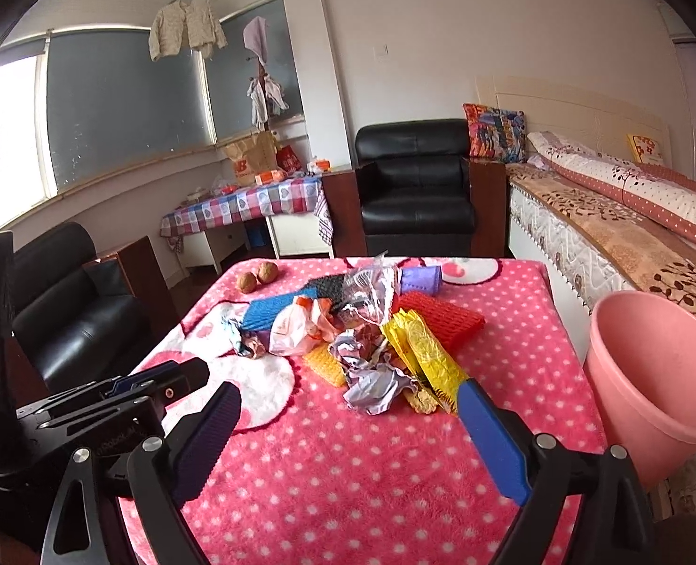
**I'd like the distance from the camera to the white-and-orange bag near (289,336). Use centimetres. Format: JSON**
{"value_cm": 27.7}

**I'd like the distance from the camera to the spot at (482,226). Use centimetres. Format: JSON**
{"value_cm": 129.7}

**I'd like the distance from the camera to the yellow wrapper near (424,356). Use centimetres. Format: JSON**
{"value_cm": 20.3}

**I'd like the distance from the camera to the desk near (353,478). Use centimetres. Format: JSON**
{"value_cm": 16.5}

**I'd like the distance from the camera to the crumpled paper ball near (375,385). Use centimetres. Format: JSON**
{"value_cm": 21.9}

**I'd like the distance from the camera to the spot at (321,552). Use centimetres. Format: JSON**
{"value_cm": 11.5}

